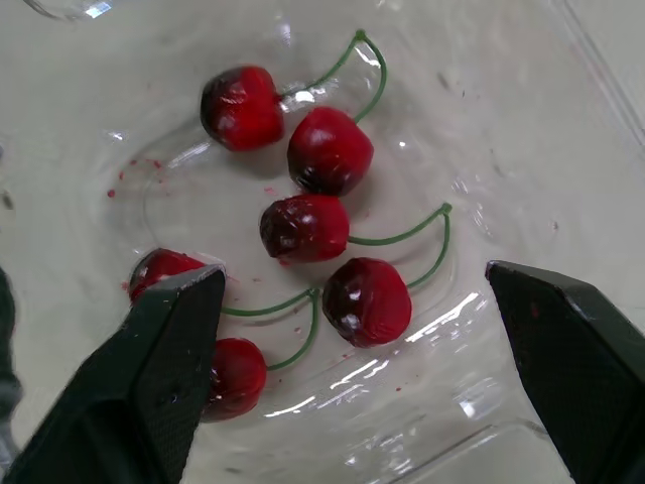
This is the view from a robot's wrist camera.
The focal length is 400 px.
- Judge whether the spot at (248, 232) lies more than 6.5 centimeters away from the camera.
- yes
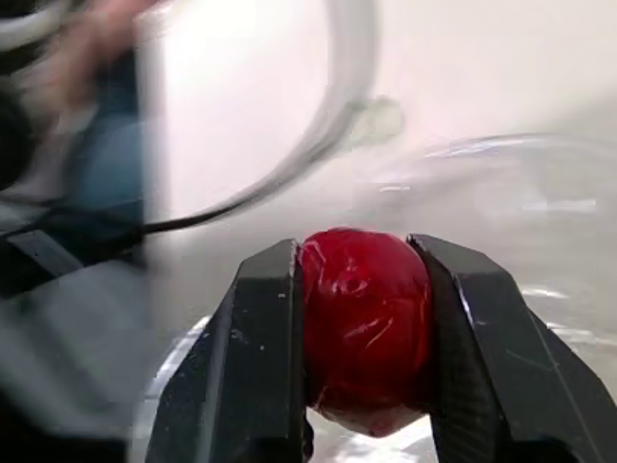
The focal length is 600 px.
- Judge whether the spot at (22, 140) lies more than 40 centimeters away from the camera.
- no
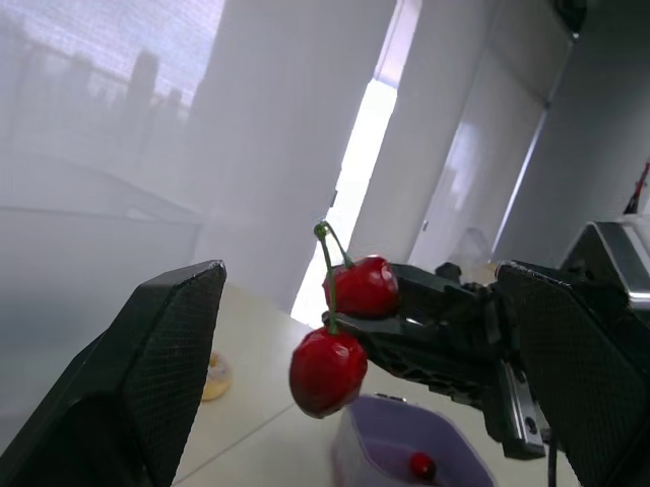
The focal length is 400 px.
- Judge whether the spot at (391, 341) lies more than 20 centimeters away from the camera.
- no
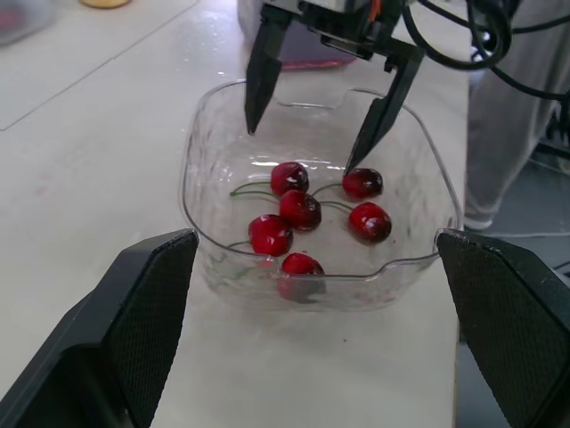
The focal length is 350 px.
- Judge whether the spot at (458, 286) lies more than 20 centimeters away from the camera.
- no
